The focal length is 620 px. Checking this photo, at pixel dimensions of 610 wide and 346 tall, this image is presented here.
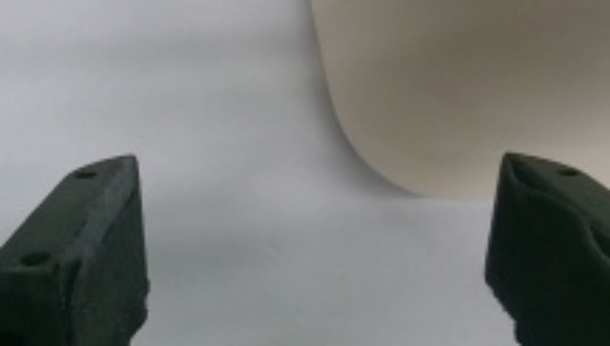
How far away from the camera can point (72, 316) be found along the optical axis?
0.240ft

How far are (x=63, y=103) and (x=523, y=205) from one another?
12.2 centimetres

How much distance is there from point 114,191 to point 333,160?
3.50 inches

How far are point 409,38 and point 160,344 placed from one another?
10.9cm

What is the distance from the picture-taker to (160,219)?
16.1 centimetres

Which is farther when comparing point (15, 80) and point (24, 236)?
point (15, 80)

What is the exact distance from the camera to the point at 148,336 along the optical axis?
0.151 meters

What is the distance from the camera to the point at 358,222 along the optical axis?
0.171 meters

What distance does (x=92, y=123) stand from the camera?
165 mm

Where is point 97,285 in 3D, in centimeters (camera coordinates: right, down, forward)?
(-2.8, 1.5, 8.2)

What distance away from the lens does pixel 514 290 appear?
0.101 meters

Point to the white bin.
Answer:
(583, 24)

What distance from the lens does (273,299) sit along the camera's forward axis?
0.160 meters

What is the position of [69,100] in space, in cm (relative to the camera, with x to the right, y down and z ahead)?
(-6.4, -1.9, 16.5)

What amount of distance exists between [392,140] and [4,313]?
0.123 metres

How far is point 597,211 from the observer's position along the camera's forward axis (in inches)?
3.50

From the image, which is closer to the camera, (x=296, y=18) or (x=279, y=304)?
(x=279, y=304)

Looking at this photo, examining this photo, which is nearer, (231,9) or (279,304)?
(279,304)
